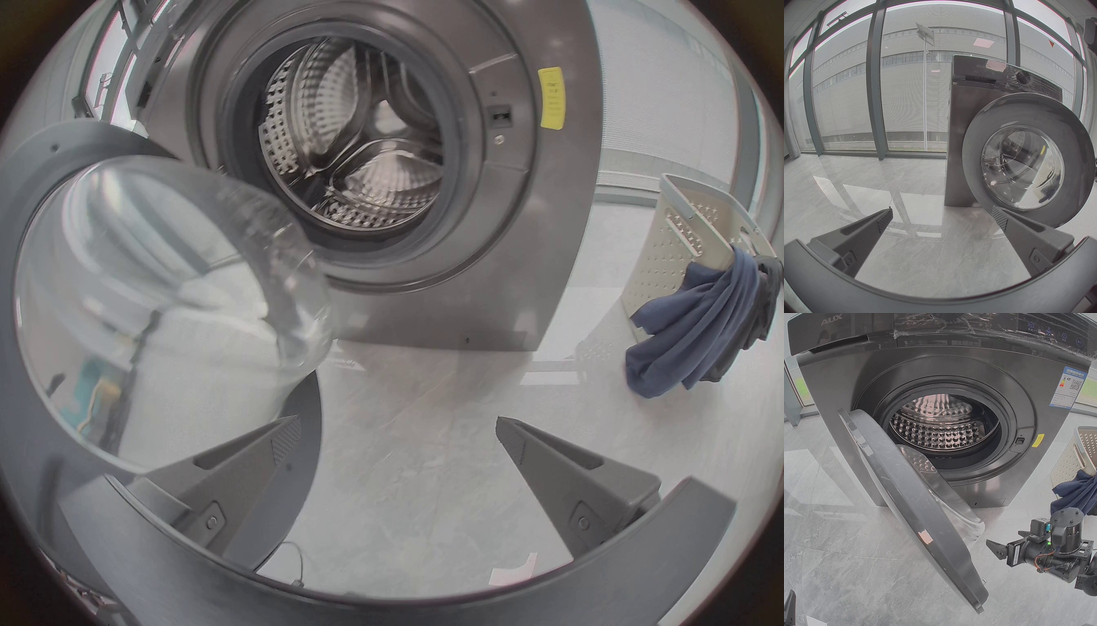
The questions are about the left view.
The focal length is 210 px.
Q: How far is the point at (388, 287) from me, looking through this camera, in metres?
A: 0.375 metres.
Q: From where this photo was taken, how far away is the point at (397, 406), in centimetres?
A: 49.1 centimetres.
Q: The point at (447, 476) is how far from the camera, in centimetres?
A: 36.2 centimetres.
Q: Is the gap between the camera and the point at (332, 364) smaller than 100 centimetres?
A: Yep.
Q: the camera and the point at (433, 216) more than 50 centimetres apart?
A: Nope.
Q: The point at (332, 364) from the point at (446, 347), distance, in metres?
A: 0.346 metres.
